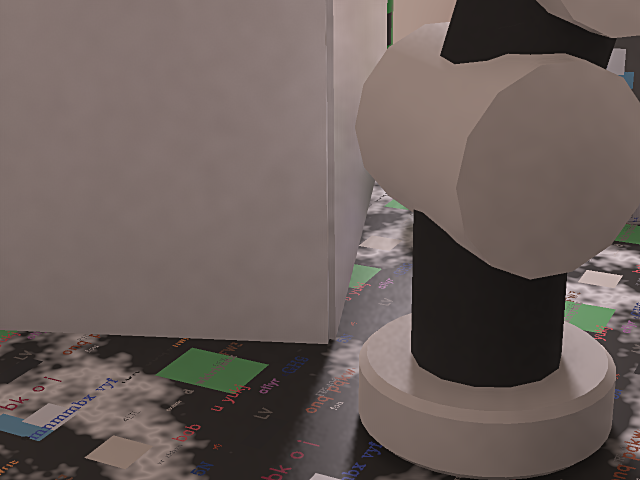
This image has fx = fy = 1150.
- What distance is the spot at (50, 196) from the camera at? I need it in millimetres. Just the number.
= 638
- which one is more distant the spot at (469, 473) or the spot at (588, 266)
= spot at (588, 266)
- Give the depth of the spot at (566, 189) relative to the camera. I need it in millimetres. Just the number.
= 482
